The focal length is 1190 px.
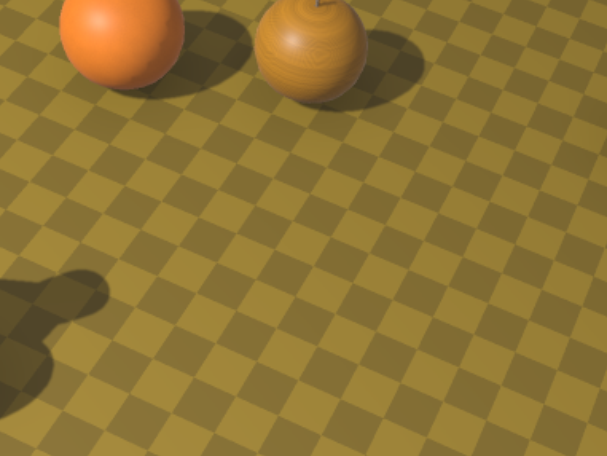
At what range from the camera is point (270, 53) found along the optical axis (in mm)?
751

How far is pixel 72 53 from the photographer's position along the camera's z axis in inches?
29.34

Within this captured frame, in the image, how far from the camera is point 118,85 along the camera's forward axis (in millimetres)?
754

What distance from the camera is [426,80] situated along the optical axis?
0.82 metres

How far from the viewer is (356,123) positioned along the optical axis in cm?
78.3

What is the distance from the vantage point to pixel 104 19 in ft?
2.38
